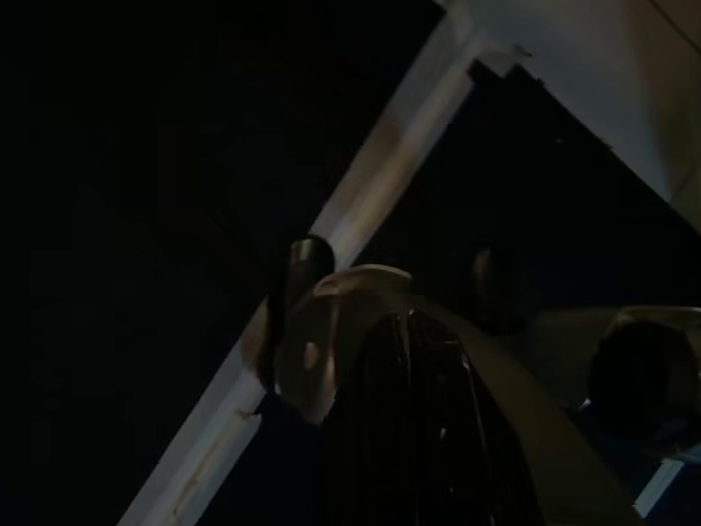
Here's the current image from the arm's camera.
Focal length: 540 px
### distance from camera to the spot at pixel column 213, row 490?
73.7 centimeters

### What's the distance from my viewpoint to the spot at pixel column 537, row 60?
69.7 centimeters

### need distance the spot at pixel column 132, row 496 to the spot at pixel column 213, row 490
10.3 centimeters

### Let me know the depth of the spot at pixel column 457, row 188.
71.3 centimeters

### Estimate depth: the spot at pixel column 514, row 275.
74.3 centimeters

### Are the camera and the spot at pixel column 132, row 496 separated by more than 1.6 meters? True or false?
false

